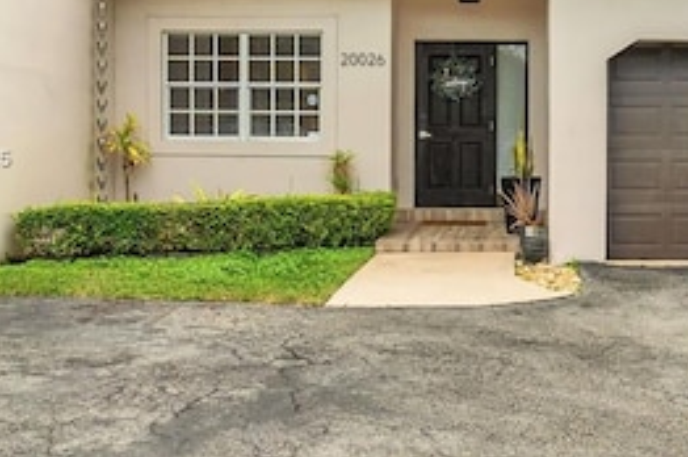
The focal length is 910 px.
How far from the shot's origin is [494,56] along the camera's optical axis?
12.8 meters

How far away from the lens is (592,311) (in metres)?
7.58

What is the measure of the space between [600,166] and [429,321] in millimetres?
3250

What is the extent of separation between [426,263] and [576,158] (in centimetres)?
204

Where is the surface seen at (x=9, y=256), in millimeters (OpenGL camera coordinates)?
(-3588, -269, -10919)

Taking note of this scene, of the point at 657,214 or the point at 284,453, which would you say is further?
the point at 657,214

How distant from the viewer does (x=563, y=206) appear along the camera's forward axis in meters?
9.60

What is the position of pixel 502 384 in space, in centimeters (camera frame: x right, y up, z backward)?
(99, -96, -559)

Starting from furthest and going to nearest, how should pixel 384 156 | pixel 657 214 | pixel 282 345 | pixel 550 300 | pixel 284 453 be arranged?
pixel 384 156 → pixel 657 214 → pixel 550 300 → pixel 282 345 → pixel 284 453

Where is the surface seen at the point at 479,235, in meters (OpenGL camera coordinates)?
(1.73, -0.09, -11.46)

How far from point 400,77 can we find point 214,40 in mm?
2581

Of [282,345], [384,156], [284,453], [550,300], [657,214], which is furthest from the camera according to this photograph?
[384,156]

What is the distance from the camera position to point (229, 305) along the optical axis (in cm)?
831

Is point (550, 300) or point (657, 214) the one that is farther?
point (657, 214)

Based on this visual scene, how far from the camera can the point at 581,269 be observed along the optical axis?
30.5 feet

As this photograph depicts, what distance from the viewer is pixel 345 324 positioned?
737 cm

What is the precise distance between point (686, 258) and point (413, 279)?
306cm

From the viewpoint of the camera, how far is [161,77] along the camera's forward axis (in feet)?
42.3

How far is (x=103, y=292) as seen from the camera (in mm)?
8989

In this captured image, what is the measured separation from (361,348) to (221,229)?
15.1ft

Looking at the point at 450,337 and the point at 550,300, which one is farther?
the point at 550,300

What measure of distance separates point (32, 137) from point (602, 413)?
821 centimetres

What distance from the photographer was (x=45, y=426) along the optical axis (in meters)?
5.18
